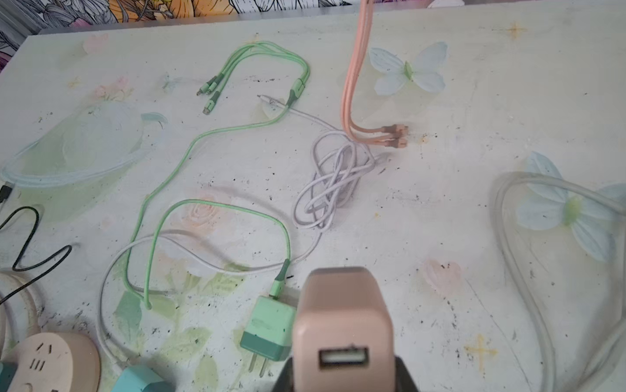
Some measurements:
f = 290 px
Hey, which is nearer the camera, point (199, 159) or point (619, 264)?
Point (619, 264), I think.
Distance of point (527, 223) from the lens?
About 10.4 inches.
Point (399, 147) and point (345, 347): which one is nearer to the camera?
Looks like point (345, 347).
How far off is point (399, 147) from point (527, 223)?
I'd say 5.9 inches.
